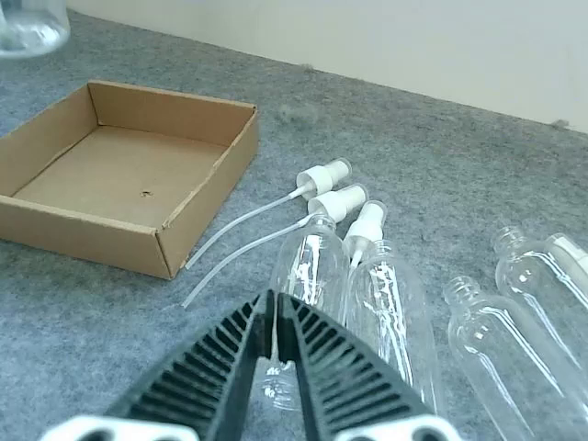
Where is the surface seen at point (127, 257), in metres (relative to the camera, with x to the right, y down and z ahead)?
(-0.103, 0.021, 0.241)

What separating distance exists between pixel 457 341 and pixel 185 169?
230mm

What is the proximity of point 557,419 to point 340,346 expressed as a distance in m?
0.158

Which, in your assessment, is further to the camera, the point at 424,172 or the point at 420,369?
the point at 424,172

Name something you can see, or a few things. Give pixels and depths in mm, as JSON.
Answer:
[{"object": "cardboard box", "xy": [101, 239], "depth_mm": 236}]

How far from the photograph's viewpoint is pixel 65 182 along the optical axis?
30.9 centimetres

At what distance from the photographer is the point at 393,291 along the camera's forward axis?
246mm

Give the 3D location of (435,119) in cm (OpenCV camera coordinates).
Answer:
(12.6, -9.7, 39.8)

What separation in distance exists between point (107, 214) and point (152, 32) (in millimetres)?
366

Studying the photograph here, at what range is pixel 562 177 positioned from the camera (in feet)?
1.099

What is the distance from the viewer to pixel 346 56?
452 mm

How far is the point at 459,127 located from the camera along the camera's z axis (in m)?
0.389

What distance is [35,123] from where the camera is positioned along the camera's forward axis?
1.009 feet

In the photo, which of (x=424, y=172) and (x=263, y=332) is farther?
(x=424, y=172)

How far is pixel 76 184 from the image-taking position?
0.308 metres

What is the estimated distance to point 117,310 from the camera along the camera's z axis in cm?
23.2

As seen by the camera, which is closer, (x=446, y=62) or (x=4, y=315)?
(x=4, y=315)
